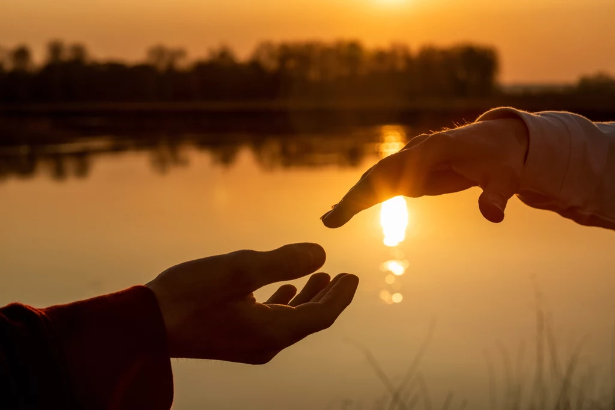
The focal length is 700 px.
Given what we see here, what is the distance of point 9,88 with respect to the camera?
3772 centimetres

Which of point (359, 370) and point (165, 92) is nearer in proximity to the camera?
point (359, 370)

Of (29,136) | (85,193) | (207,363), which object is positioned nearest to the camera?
(207,363)

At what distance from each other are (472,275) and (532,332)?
2.76 metres

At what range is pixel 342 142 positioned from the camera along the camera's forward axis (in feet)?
105

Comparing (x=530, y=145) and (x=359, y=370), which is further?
(x=359, y=370)

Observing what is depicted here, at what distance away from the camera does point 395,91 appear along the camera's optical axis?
43125mm

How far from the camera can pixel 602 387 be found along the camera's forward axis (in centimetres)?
574

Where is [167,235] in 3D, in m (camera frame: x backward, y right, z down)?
(-13.30, -2.64, 0.57)

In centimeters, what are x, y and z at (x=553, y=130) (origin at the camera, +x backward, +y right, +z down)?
(-173, 61, -18)

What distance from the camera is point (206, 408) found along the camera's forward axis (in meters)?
6.36

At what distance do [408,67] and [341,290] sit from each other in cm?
3839

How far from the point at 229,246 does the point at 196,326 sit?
10.7 meters

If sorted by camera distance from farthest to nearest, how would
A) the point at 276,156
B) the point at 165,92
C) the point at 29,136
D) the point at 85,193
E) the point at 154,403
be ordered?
the point at 165,92 → the point at 29,136 → the point at 276,156 → the point at 85,193 → the point at 154,403

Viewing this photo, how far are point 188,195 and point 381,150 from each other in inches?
414

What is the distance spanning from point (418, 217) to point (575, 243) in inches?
175

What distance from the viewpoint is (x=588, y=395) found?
5539mm

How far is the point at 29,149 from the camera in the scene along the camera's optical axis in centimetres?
3111

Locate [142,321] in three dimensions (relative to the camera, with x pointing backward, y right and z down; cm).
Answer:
(-153, -36, 25)

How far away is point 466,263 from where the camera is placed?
11.2 metres

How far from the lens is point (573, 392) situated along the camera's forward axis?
5.75 meters

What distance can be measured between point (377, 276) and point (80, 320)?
32.1 feet

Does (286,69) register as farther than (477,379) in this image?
Yes
